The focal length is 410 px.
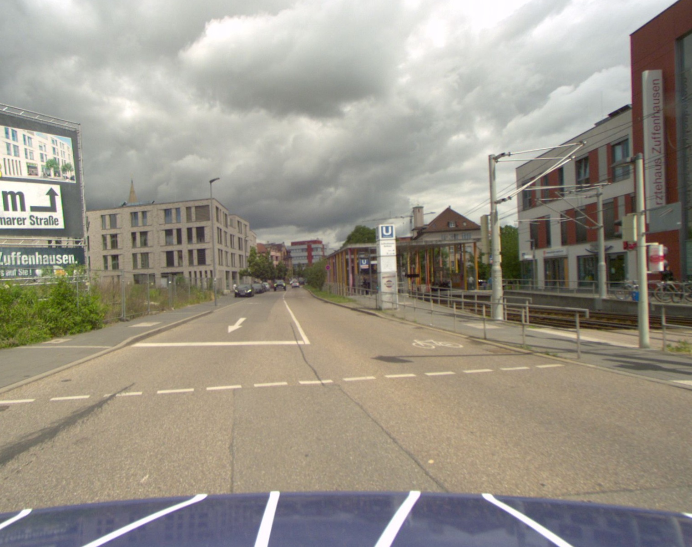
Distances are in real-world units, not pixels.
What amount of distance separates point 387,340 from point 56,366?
8.48 meters

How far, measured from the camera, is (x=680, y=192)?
2733 cm

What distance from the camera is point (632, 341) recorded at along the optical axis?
1271cm

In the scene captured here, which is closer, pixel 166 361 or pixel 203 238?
pixel 166 361

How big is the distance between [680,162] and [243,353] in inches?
1127

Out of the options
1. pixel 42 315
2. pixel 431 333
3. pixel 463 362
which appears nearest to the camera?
pixel 463 362

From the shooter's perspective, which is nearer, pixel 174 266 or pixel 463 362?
pixel 463 362

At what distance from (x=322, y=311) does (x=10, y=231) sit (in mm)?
15434

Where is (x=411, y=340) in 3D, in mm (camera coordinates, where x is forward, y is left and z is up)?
(12568, -1776, -1959)

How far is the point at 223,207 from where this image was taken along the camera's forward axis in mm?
65750

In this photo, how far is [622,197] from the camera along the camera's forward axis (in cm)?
3270

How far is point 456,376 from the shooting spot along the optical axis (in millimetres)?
8036

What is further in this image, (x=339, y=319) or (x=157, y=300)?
(x=157, y=300)

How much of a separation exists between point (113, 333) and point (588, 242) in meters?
35.8

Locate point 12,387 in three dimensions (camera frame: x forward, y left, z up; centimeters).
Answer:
(591, 547, -188)

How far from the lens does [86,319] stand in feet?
38.0

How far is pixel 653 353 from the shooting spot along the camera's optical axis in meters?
10.7

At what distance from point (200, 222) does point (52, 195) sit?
49722mm

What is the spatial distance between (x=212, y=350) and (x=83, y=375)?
3.23 metres

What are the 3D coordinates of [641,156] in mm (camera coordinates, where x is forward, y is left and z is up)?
(29745, -17918, 7255)

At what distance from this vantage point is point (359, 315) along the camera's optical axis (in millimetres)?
20882

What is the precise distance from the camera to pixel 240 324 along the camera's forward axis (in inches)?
609

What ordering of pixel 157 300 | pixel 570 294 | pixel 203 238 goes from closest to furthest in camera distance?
pixel 157 300 → pixel 570 294 → pixel 203 238
